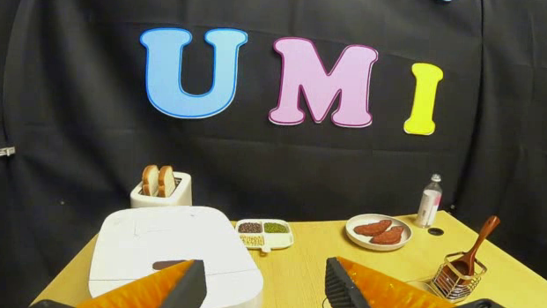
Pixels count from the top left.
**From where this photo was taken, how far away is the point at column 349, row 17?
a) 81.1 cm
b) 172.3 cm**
a) 81.1 cm

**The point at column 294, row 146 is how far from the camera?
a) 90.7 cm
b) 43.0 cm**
a) 90.7 cm

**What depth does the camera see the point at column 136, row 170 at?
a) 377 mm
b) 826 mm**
b) 826 mm

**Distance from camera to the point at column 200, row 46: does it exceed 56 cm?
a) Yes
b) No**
a) Yes

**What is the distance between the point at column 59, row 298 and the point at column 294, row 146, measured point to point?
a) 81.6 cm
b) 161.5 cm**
a) 81.6 cm

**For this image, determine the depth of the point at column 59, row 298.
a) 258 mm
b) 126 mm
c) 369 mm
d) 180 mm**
c) 369 mm

